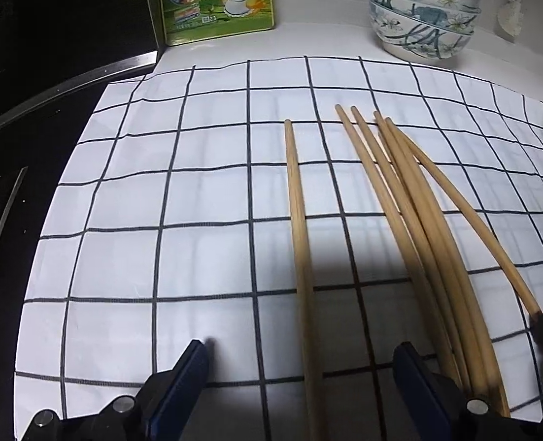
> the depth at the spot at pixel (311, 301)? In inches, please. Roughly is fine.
5
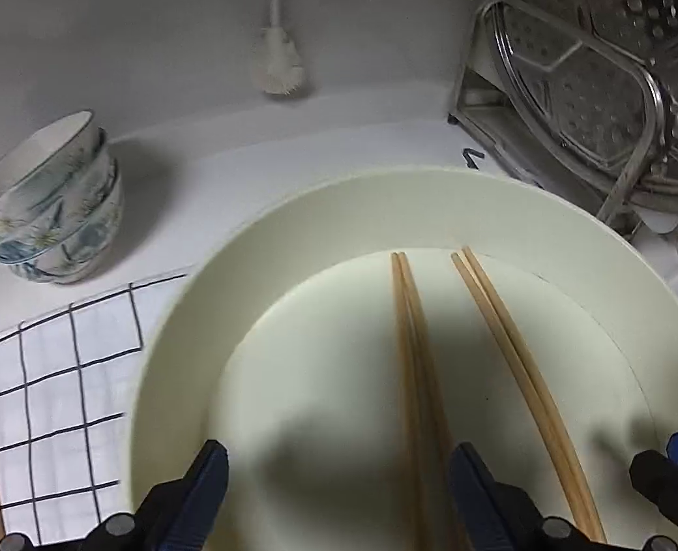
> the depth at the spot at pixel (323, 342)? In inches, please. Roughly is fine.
8
